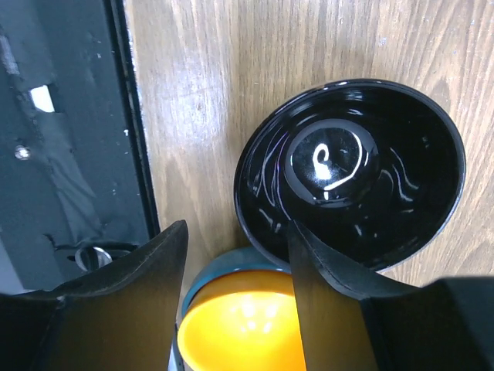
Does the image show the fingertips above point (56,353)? yes
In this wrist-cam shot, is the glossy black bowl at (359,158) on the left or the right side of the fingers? right
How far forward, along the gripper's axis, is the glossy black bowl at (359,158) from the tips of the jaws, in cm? 5.3
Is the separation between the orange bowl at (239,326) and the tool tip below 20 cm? yes
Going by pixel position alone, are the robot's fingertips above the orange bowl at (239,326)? yes
